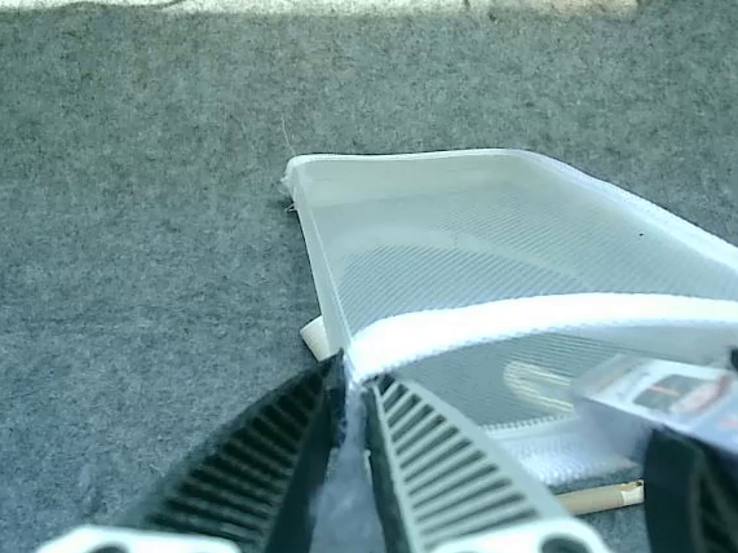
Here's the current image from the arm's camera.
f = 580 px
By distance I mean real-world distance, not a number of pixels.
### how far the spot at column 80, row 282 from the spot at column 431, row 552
Approximately 288 mm.

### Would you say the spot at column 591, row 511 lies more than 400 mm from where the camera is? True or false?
False.

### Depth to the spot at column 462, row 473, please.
Approximately 95 mm.

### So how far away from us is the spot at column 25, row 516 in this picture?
Approximately 294 mm.

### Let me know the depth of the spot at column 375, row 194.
Approximately 323 mm.

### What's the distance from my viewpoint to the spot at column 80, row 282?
Approximately 313 mm.

